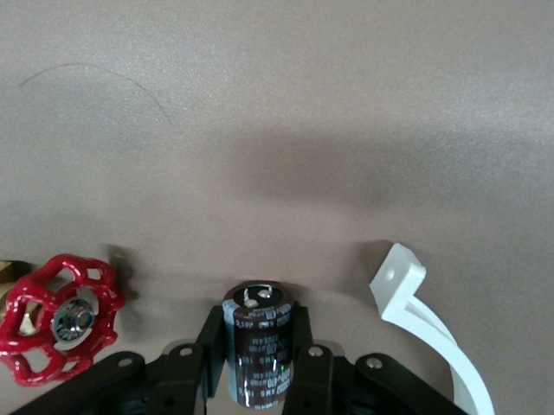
Prompt: Estimate how far from the lens the electrolytic capacitor at pixel [259, 347] is. Measure in mm. Leave out the unit.
Response: 136

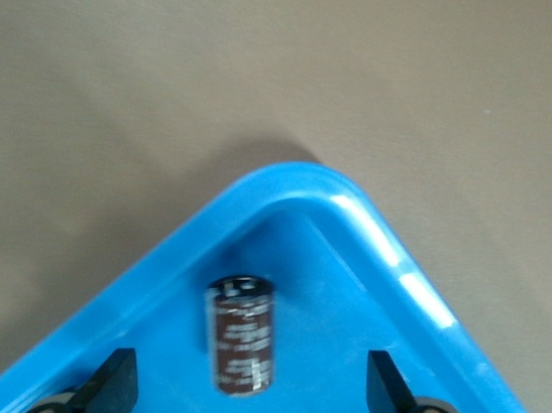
Prompt: Estimate how far from the lens the tray at pixel [295, 185] is. Measure in mm. Leave out the unit.
Response: 147

